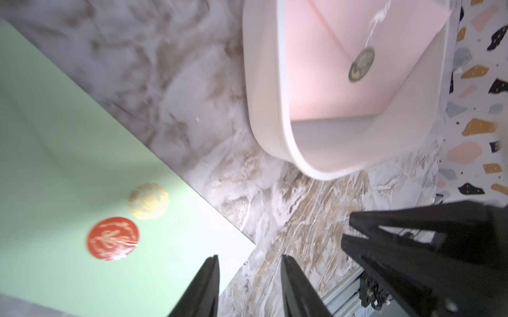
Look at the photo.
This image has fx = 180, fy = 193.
Question: Am I, at my fingertips, closer than 8cm to the pink envelope seen at column 330, row 68? Return a boolean.
Answer: false

Question: Distance of the light green envelope seen at column 82, row 164 from the gripper fingertips, in centimetres? Round it. Number only.
Answer: 11

